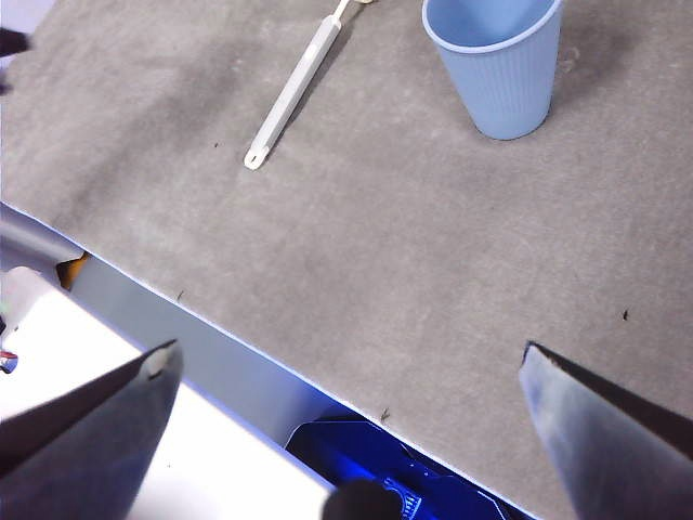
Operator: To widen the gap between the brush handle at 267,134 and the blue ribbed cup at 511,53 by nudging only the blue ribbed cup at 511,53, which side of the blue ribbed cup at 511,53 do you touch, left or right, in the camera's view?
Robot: left
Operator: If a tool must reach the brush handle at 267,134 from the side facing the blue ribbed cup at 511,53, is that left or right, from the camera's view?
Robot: right
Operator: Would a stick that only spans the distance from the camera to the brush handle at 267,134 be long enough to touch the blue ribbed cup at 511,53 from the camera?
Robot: yes
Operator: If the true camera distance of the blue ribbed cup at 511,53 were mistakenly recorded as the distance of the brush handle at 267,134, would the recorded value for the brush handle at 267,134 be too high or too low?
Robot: too low
